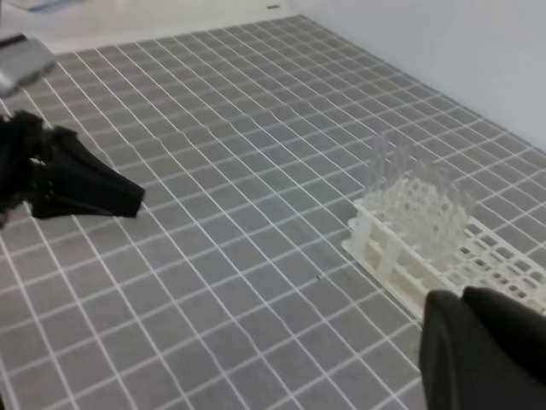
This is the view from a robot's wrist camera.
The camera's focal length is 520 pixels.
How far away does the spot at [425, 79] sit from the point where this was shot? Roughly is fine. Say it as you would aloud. Ninety-four centimetres.
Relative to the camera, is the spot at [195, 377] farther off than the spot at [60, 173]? Yes.
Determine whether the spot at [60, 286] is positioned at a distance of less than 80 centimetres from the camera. Yes.
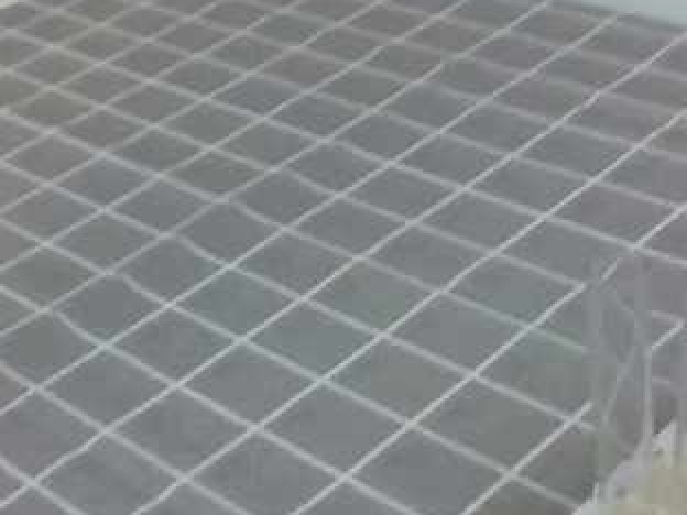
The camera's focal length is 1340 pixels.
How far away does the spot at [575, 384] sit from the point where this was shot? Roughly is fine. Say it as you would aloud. Fifty-two centimetres.
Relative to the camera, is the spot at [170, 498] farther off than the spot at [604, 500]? Yes.
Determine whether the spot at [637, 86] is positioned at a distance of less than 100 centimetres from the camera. Yes.
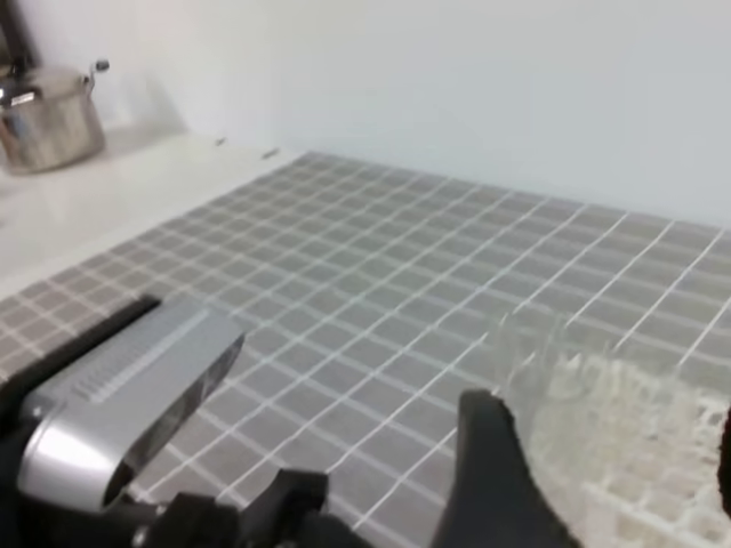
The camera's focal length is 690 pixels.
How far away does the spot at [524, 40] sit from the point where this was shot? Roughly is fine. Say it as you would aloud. Seventy-three centimetres.
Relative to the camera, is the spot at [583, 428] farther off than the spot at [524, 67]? No.
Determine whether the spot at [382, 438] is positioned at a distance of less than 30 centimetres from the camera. No.
